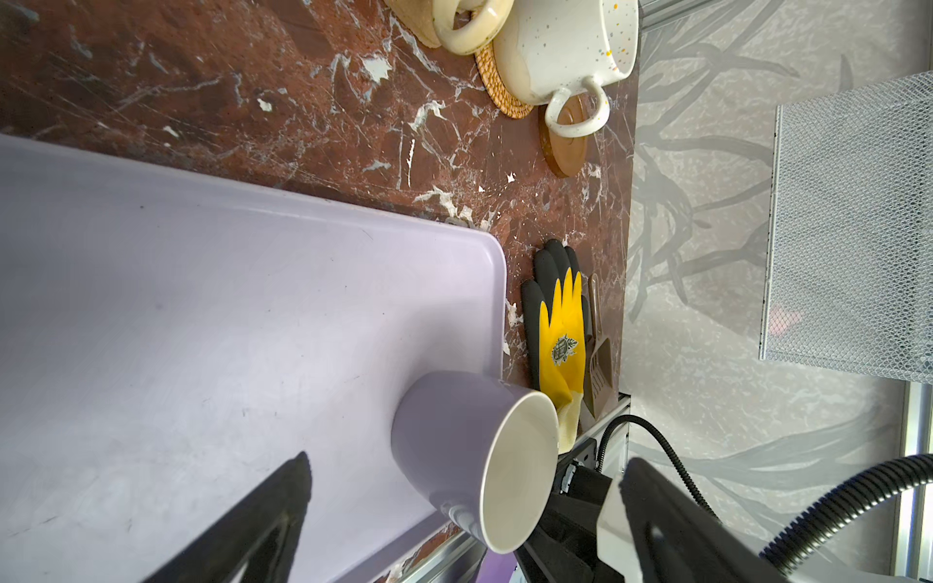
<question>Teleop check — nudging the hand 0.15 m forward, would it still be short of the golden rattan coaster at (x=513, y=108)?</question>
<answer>Yes</answer>
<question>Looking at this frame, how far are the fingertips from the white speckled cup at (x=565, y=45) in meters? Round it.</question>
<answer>0.28</answer>
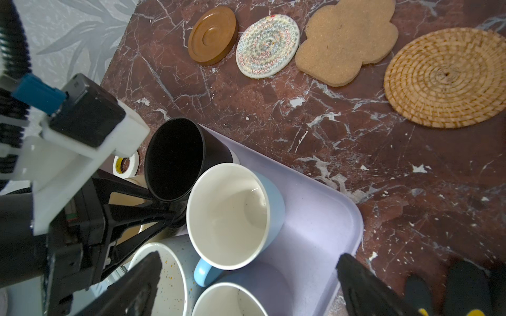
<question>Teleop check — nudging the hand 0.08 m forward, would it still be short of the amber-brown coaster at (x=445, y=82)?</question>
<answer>Yes</answer>
